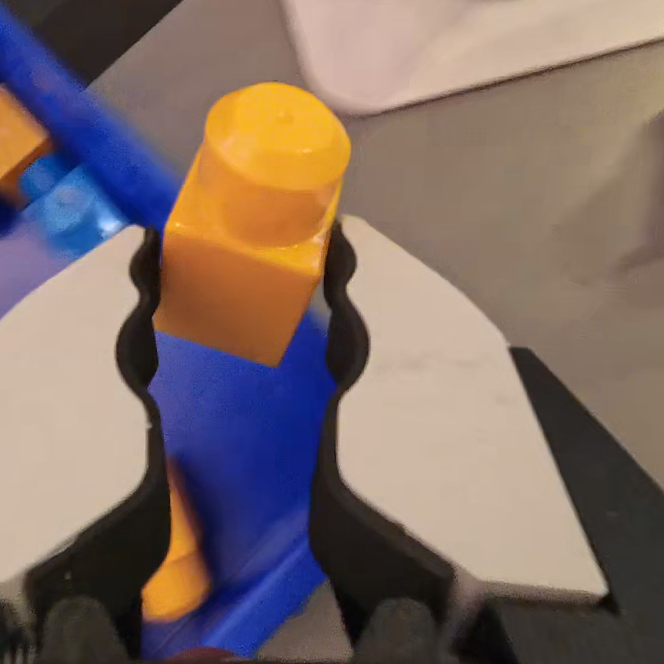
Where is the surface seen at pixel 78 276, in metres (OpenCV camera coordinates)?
(-0.044, -0.010, 0.101)

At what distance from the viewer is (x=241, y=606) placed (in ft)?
0.711

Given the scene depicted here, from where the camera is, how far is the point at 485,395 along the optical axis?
0.089 meters

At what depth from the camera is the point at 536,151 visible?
0.311m

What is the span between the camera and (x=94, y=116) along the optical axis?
0.194 m

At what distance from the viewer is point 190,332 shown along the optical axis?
0.136m

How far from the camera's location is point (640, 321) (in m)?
0.303

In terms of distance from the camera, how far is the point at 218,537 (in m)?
0.275

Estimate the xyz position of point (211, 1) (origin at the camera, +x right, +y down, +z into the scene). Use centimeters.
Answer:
(-6.5, -17.7, 30.9)

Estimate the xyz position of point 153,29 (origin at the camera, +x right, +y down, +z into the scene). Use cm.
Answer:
(-9.5, -16.2, 30.5)

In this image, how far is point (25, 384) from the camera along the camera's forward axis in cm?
8.1

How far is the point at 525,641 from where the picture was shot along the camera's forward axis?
6.3cm
